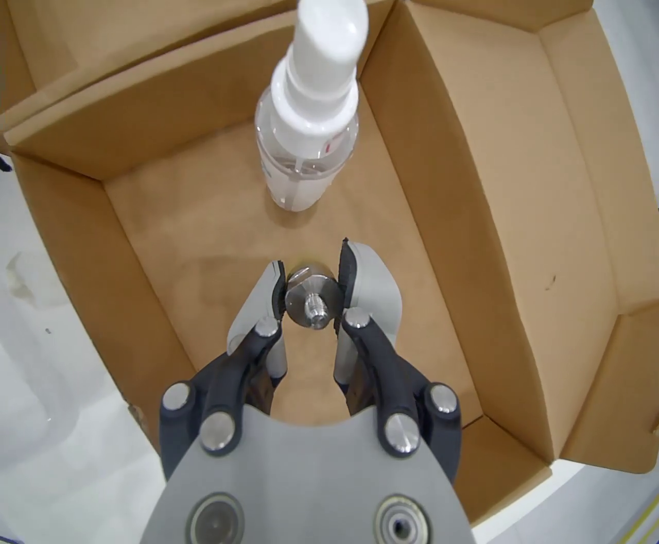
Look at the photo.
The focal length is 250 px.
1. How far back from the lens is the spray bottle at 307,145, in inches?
3.2 in
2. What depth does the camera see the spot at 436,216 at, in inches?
6.9 in
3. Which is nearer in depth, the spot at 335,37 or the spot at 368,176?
the spot at 335,37
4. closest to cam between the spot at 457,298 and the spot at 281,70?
the spot at 281,70
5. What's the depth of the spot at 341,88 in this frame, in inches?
2.5 in
